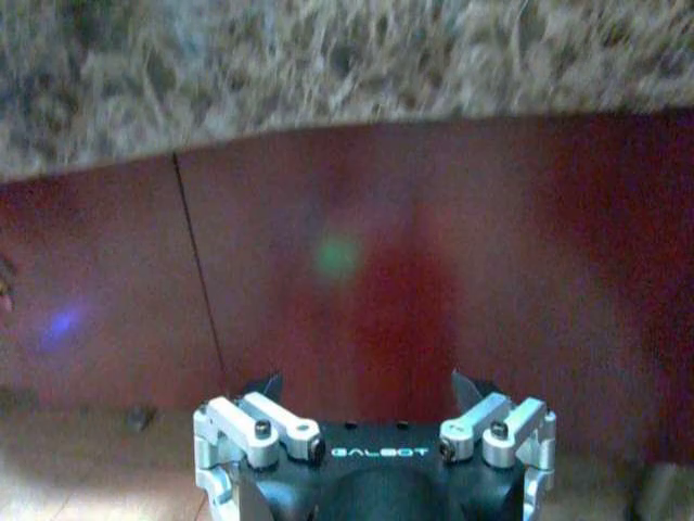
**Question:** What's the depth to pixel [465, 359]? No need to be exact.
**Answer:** About 0.49 m from the camera.

